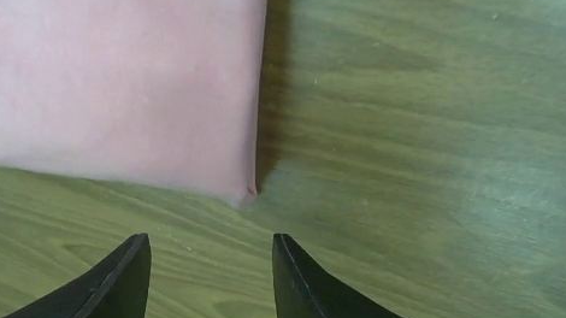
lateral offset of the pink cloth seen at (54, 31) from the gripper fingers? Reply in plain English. 6.1 cm left, approximately.
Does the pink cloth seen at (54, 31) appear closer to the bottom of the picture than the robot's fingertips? No.
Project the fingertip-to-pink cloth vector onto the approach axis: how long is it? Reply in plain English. 8.2 cm forward.
